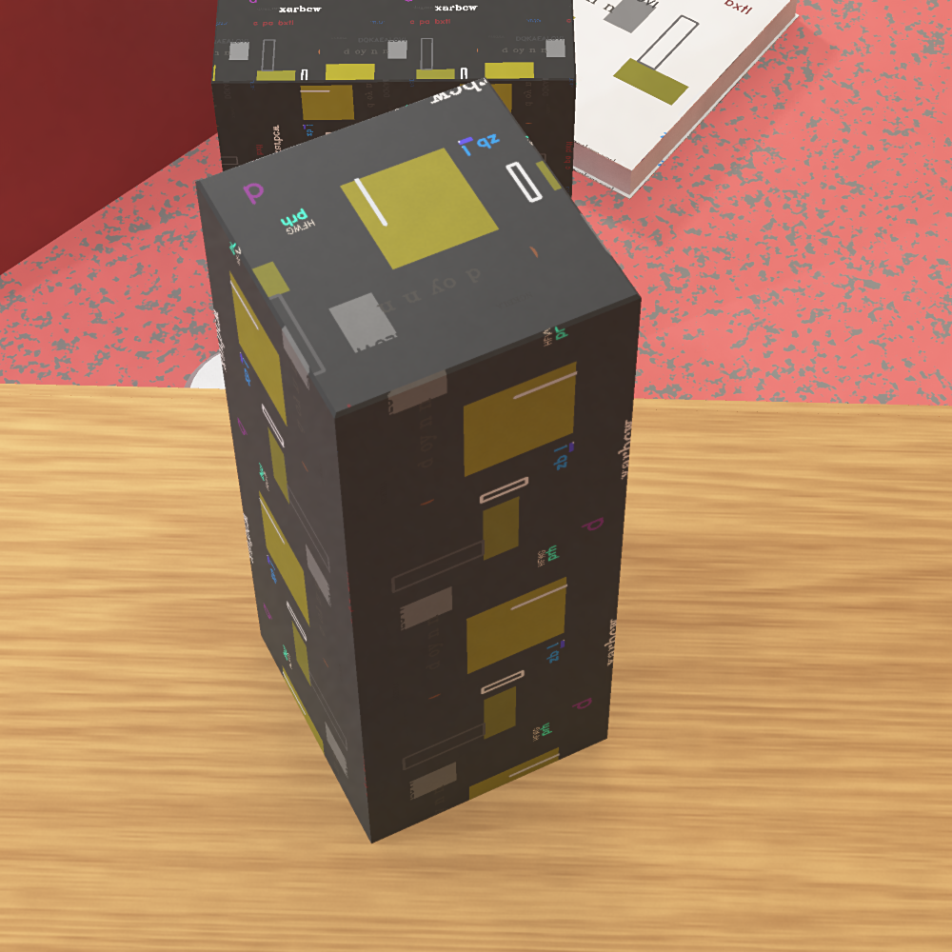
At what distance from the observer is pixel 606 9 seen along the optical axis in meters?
1.36

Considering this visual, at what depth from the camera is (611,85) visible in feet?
4.36

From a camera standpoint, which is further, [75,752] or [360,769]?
[75,752]

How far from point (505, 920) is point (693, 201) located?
2.450ft

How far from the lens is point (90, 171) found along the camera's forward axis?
1.28m

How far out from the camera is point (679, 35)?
135.1 centimetres

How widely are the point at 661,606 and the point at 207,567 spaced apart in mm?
128

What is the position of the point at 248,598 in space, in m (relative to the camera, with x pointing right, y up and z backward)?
(-0.064, -0.034, -0.676)

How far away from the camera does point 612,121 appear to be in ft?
4.30

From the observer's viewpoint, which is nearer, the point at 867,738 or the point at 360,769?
the point at 360,769

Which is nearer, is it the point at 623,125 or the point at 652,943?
the point at 652,943

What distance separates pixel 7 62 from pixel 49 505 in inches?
21.39

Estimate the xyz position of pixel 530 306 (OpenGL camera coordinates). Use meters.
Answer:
(0.011, 0.035, -0.498)

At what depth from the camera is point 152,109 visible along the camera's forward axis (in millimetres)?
1288

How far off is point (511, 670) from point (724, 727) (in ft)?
0.27

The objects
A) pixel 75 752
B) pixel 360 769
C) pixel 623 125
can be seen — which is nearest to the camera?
pixel 360 769

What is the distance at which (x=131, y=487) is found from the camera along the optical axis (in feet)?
2.29

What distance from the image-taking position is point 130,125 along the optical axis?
4.207ft

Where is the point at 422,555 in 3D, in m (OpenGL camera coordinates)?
(-0.012, -0.018, -0.536)

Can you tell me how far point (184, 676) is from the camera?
0.66 metres

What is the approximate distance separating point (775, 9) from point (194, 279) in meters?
0.36

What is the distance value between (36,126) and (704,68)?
14.52 inches

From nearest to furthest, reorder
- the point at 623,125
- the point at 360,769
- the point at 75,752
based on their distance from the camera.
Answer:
the point at 360,769
the point at 75,752
the point at 623,125
